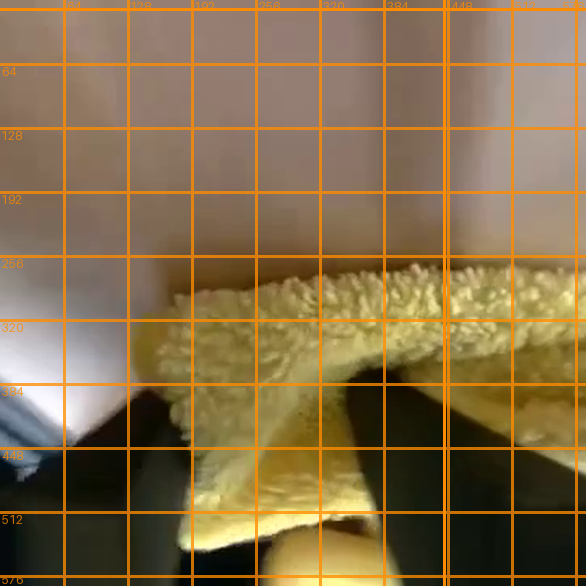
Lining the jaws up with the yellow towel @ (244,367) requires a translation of 0.8 cm left and 1.5 cm up.
